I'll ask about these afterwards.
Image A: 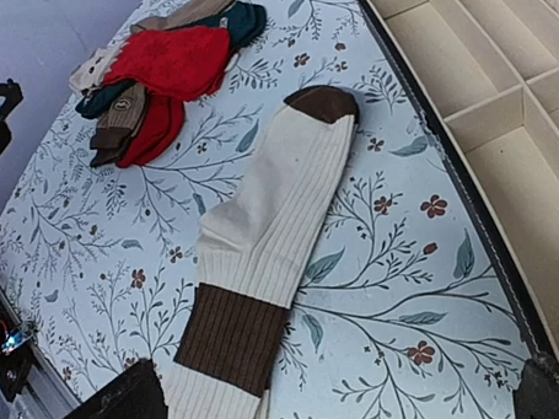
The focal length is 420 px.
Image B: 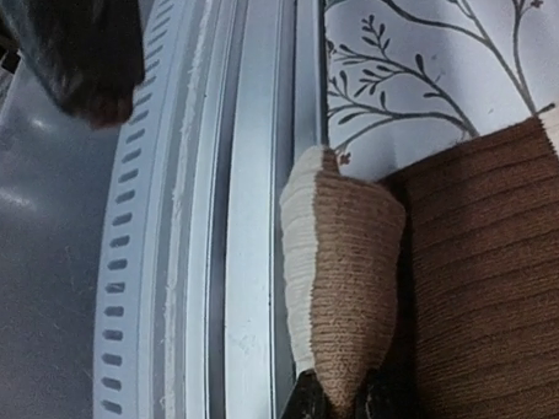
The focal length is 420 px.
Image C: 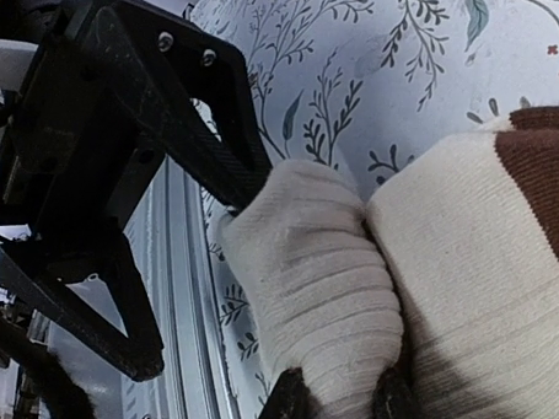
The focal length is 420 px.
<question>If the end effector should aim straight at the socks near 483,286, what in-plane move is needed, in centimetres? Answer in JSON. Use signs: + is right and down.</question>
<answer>{"right_cm": 3.1, "down_cm": -2.8}</answer>
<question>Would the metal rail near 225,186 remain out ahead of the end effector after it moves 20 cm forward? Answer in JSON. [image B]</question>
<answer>{"result": false}</answer>
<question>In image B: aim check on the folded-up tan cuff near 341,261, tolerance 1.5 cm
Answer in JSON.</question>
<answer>{"result": false}</answer>
